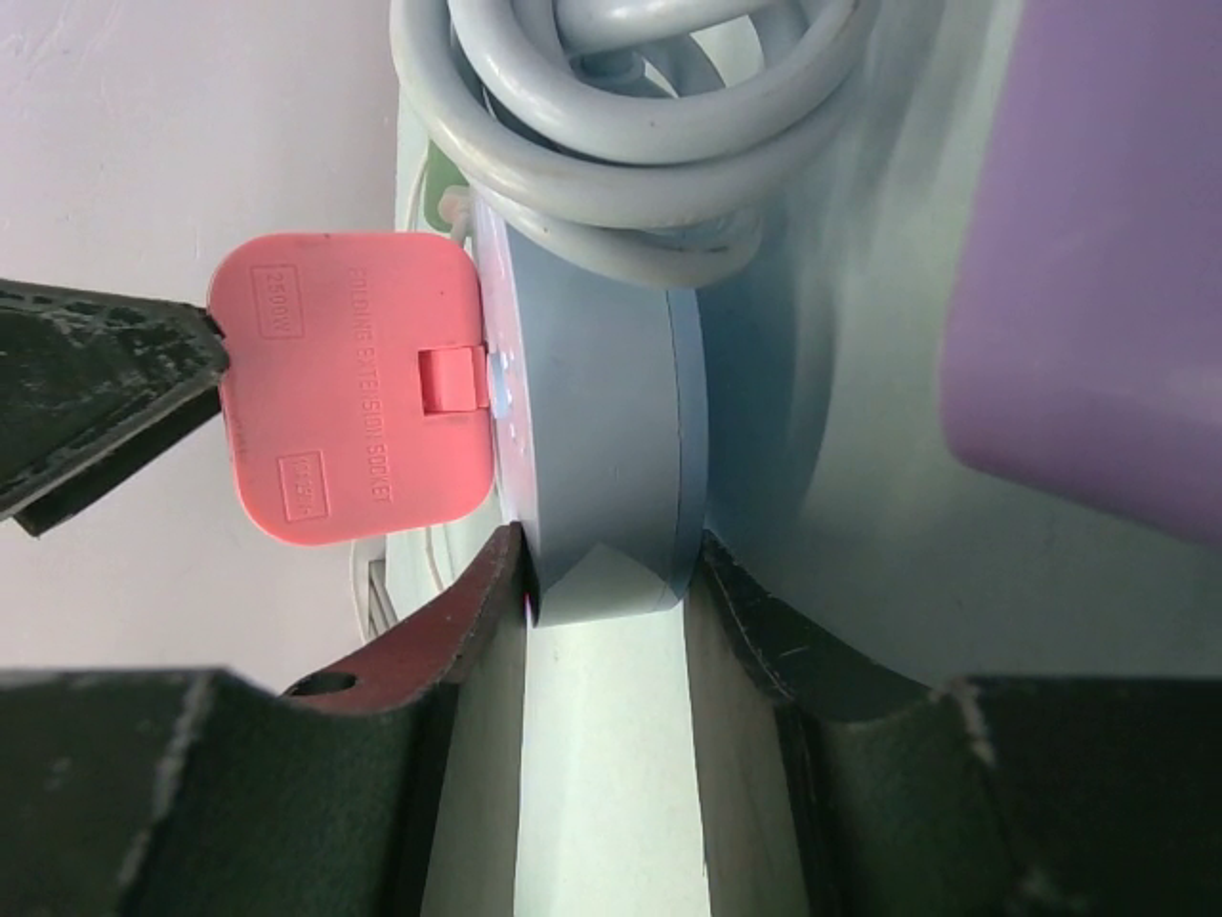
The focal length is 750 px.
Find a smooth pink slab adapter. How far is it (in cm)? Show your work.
Location: (354, 386)
Opposite edges: (336, 236), (370, 536)
Size in pixels = √((370 − 336)² + (536 − 236)²) = 302 px
Actual size ≈ 6.3 cm
Distance = focal length × actual size ÷ size in pixels = 750 × 6.3 ÷ 302 = 15.6 cm
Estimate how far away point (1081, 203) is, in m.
0.086
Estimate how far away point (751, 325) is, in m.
0.143
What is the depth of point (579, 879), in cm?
22.6
